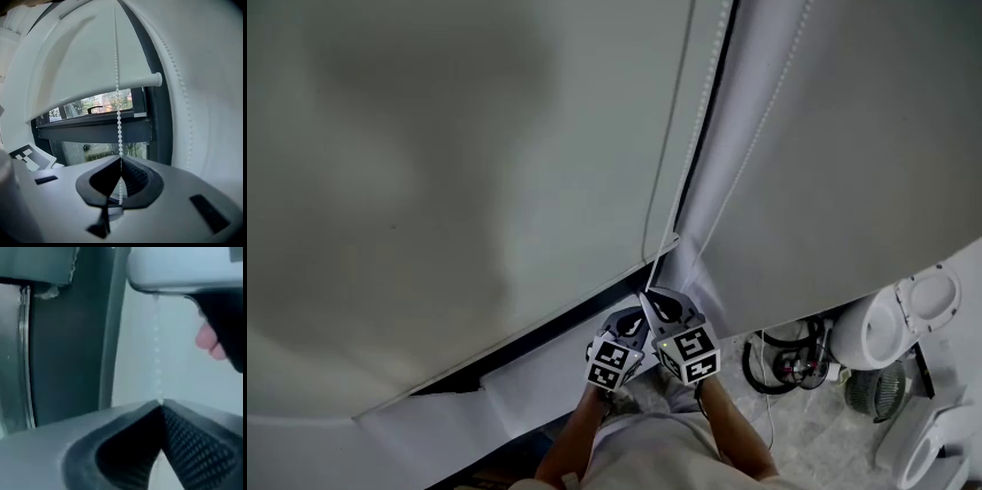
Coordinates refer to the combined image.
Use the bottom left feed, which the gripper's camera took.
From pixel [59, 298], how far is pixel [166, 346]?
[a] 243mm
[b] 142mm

b

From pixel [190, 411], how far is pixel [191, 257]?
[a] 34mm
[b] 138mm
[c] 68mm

c

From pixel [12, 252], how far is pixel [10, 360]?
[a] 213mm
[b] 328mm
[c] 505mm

a

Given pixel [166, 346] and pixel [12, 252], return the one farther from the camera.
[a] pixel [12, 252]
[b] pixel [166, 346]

b

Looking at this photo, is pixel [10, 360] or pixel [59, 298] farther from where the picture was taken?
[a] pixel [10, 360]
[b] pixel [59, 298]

a

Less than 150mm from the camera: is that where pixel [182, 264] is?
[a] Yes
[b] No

a

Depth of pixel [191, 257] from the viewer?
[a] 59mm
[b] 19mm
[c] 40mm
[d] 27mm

a

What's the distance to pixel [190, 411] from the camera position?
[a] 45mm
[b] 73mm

b

